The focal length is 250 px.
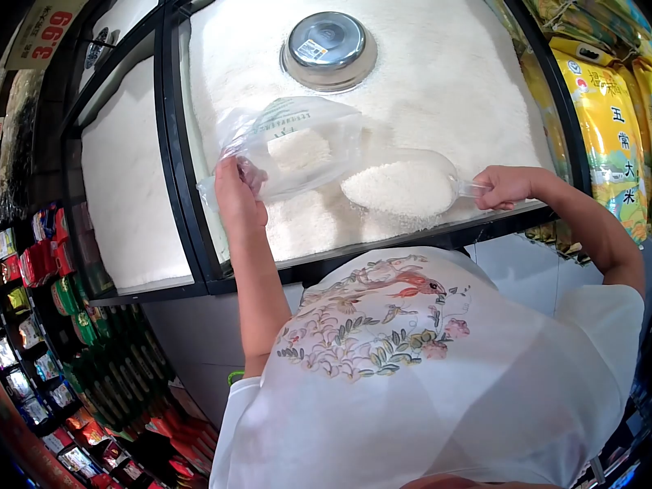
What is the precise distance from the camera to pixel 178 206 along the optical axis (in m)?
0.436

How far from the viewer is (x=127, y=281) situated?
74.1 centimetres

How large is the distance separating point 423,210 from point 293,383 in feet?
0.946

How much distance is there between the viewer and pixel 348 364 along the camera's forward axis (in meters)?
0.186

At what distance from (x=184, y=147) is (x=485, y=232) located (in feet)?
1.879

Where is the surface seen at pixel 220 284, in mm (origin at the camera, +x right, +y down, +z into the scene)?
(-211, 81, 467)

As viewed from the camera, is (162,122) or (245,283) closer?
(245,283)

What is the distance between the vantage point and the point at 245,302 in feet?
1.049

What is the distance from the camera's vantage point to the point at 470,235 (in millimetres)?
347

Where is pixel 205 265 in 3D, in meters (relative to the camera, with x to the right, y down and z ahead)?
(-0.239, 0.042, 0.456)

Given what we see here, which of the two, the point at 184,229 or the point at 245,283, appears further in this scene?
the point at 184,229

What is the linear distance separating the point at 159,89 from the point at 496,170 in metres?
0.666

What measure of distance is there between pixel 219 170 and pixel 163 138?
26.8 cm

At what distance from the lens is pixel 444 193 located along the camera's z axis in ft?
1.115

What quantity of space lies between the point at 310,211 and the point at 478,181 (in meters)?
0.318

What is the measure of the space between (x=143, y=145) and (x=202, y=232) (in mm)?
476

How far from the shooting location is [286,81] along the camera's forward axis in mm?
434

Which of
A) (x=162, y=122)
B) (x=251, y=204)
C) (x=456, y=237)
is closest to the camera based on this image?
(x=251, y=204)

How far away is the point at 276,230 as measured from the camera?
50.5cm

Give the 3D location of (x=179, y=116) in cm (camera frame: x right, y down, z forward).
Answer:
(-30.4, -26.0, 40.5)

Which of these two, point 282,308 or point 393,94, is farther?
point 393,94

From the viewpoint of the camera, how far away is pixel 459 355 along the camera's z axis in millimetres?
158

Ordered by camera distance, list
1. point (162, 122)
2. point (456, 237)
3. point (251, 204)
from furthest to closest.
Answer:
point (162, 122)
point (456, 237)
point (251, 204)
